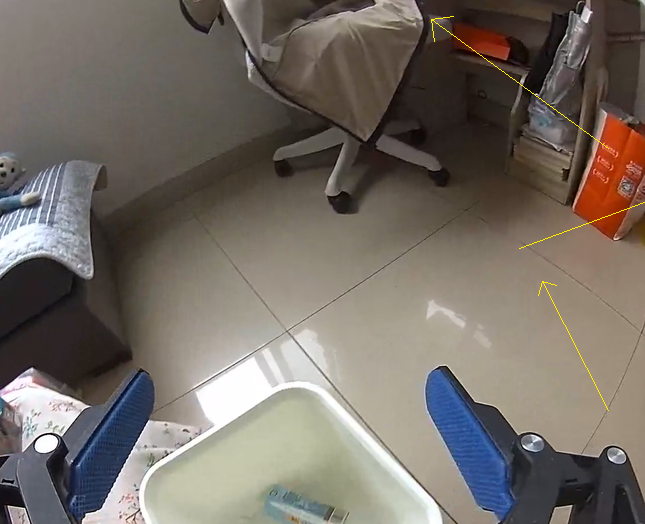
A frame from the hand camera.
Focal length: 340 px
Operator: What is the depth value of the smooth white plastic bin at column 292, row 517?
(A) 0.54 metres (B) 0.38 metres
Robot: (B)
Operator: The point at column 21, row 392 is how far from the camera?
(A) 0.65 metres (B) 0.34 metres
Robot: (B)
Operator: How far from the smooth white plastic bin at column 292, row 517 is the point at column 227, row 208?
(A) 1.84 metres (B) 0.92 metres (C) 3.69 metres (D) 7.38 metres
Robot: (B)
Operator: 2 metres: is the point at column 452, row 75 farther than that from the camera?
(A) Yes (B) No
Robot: (B)
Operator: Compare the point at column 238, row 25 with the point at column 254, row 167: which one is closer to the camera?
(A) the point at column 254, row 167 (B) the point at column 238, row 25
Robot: (B)
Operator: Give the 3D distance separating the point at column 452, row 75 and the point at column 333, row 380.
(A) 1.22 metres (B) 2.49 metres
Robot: (A)
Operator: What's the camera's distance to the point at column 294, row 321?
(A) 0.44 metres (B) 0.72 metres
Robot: (B)
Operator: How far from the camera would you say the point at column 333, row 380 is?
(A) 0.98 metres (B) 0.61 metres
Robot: (B)
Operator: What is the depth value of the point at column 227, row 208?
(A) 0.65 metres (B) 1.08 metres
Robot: (B)
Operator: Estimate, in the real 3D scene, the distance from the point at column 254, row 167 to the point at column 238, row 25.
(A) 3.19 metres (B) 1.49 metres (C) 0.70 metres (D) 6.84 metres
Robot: (C)
